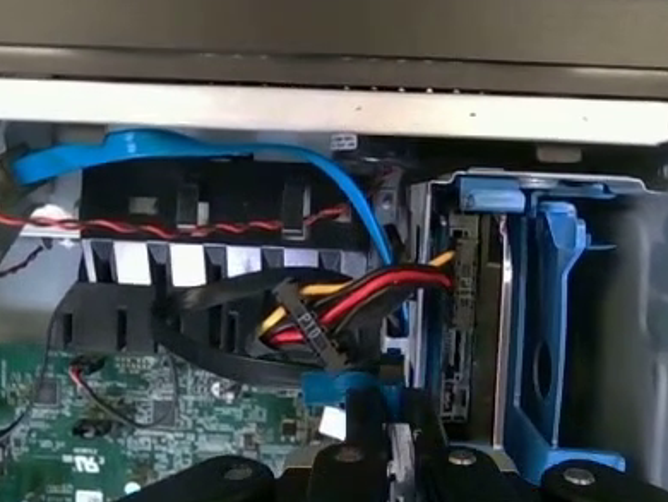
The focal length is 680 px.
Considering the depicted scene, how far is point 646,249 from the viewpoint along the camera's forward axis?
0.679 ft

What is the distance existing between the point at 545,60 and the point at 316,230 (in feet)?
0.338

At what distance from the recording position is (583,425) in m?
0.222

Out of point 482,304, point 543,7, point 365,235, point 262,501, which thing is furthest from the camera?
point 365,235

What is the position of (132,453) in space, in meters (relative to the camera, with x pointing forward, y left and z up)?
(0.337, 0.100, -0.100)

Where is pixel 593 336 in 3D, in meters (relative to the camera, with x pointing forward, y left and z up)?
(0.226, -0.087, -0.029)

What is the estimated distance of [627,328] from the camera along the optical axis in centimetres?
21.7

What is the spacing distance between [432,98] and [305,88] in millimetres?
32

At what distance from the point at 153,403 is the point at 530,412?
0.626 ft

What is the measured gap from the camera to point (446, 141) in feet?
0.582

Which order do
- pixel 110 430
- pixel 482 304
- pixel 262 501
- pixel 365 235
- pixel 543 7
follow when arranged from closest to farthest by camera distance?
pixel 262 501 → pixel 543 7 → pixel 482 304 → pixel 365 235 → pixel 110 430

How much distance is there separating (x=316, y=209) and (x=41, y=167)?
91mm

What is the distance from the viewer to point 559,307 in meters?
0.212

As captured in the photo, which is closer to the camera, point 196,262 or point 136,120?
point 136,120

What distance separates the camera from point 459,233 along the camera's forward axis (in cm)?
18.8

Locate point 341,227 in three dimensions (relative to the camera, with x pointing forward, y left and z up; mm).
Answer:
(239, -3, 9)

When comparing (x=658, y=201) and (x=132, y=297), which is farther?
(x=132, y=297)

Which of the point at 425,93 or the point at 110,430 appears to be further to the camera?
the point at 110,430

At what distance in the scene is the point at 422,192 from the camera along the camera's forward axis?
195mm

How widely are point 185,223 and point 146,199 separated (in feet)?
0.075

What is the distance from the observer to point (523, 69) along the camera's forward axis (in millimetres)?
166

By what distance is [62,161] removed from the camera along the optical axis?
0.187 metres

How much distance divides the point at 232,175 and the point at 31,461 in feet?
0.663
